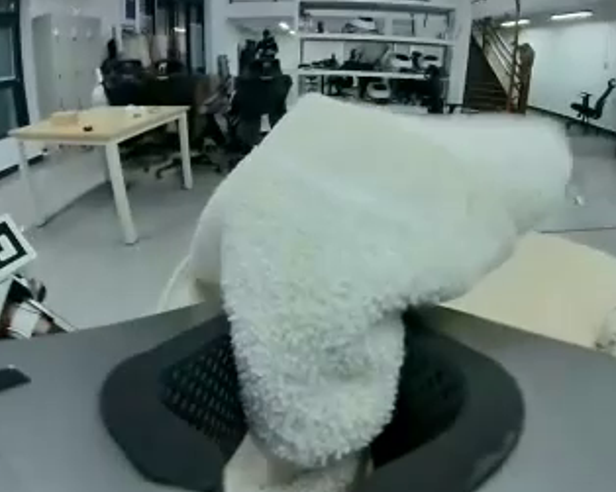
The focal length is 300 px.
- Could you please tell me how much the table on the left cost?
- Sorry, the photo can't show its price.
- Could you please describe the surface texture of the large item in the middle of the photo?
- It looks soft and fluffy, with a fuzzy, looped pile.
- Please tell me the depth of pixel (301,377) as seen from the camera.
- Approximately 8.2 centimeters
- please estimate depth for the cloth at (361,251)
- Approximately 7.9 centimeters
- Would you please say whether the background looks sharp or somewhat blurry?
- Somewhat blurry.
